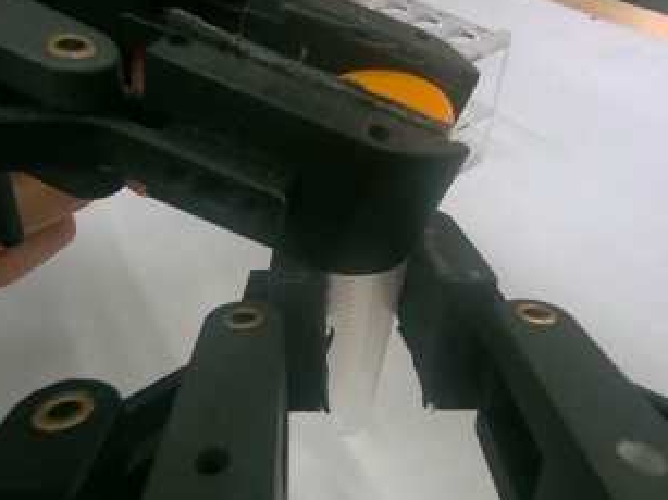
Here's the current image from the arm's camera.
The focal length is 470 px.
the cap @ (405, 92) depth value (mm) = 84
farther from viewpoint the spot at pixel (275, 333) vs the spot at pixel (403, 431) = spot at pixel (403, 431)
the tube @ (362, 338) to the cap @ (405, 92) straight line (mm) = 47
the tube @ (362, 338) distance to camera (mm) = 93
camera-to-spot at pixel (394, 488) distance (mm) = 157
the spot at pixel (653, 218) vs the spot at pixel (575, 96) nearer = spot at pixel (653, 218)
